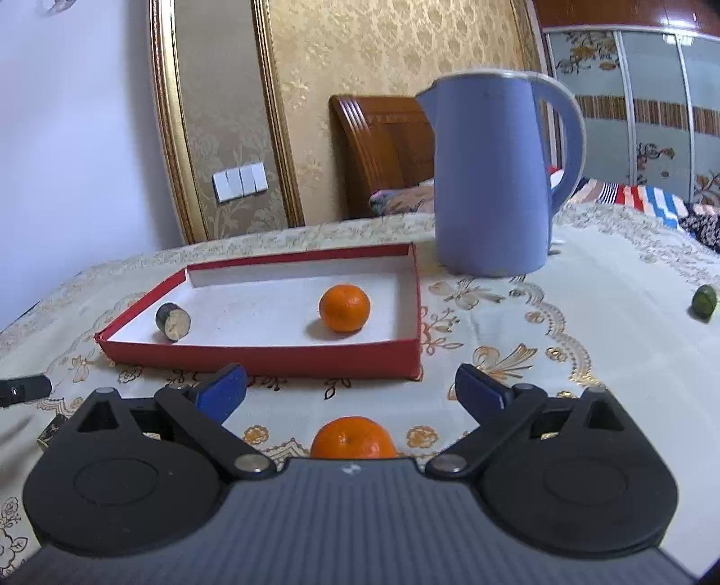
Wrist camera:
<question>Please tell me the depth of the shallow red box at (270, 358) as seen from the camera. Round it. Spell it out.</question>
<answer>twenty-four centimetres</answer>
<question>is the point at (407, 399) closer than 40 centimetres to the camera
Write 1 for yes and 0 for no.</question>
<answer>1</answer>
<question>Is the point at (219, 341) nearer the camera than the point at (377, 427) is? Write 1 for yes and 0 for no.</question>
<answer>0</answer>
<question>Could you estimate how far the point at (267, 190) is from the camera? Round it. Spell it out.</question>
<answer>one hundred eight centimetres</answer>
<question>From the viewpoint of this shot, is the tall blue kettle at (490, 180) under 10 centimetres away? Write 1 for yes and 0 for no.</question>
<answer>0</answer>
<question>Distance from camera to the point at (330, 78): does it exceed 50 centimetres? Write 1 for yes and 0 for no.</question>
<answer>1</answer>
<question>I want the one farther from the camera, the point at (330, 40) or the point at (181, 114).</question>
<answer>the point at (330, 40)</answer>
<question>How far is the wooden headboard at (382, 149) from where the picture was taken? Round it. Spell it out.</question>
<answer>one hundred twenty-five centimetres</answer>
